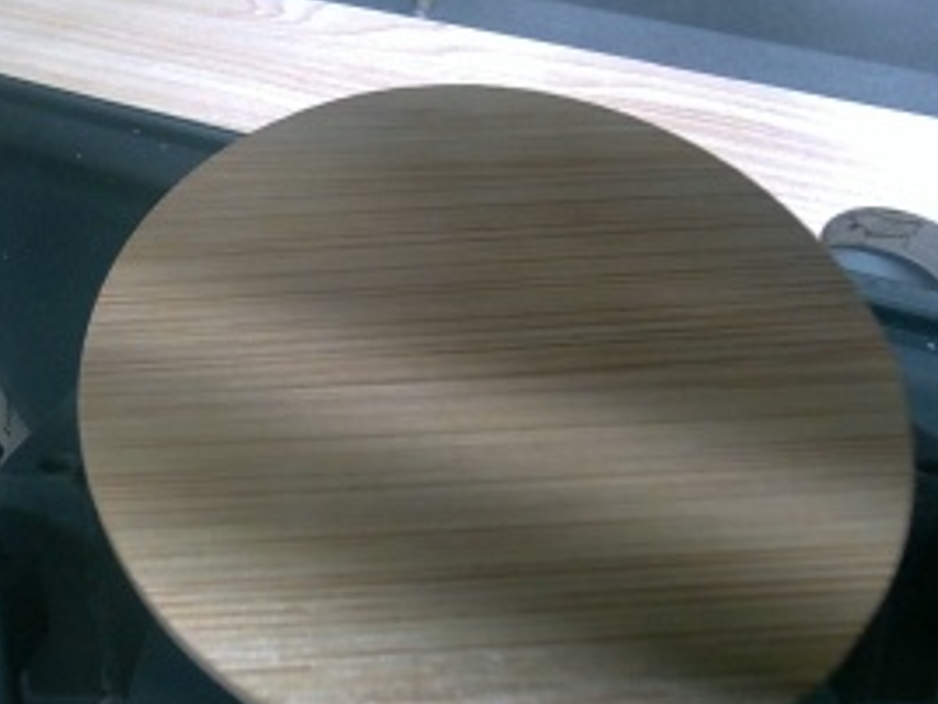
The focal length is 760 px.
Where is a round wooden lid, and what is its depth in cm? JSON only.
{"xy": [498, 418], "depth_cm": 7.0}
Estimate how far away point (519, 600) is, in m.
0.061
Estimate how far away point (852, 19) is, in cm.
143.9
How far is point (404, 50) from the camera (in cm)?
30.3
